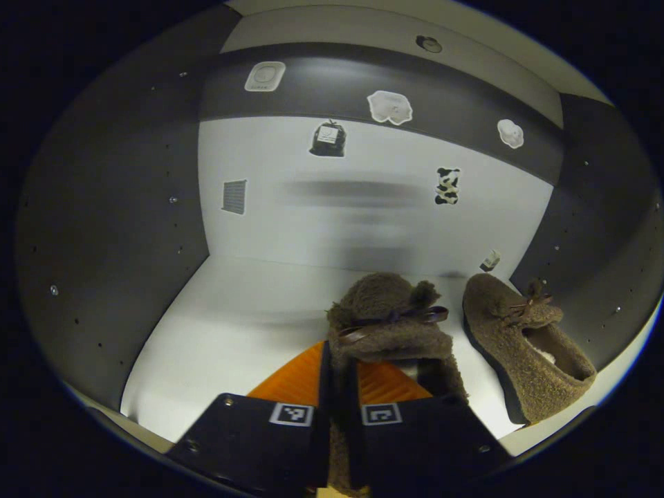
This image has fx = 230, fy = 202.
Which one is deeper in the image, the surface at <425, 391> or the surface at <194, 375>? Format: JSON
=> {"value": "surface at <194, 375>"}
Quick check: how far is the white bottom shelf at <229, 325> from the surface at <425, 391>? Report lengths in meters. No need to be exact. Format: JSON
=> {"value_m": 0.19}
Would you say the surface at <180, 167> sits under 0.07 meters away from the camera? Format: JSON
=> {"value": false}
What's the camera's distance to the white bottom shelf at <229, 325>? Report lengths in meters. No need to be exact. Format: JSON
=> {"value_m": 0.19}
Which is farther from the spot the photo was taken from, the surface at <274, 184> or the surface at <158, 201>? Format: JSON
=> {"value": "surface at <274, 184>"}
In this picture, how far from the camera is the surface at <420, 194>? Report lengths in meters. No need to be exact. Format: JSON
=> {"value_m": 0.23}
